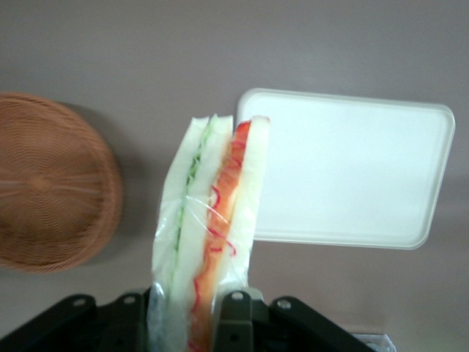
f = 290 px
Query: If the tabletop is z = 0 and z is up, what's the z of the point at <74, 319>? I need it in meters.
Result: Approx. 0.414 m.
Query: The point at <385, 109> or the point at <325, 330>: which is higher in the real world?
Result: The point at <325, 330>.
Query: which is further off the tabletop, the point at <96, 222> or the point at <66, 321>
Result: The point at <66, 321>.
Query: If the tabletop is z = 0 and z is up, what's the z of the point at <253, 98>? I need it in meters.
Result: Approx. 0.000 m.
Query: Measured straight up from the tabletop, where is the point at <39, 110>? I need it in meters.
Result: Approx. 0.032 m.
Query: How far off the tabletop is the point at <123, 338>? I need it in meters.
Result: Approx. 0.428 m.
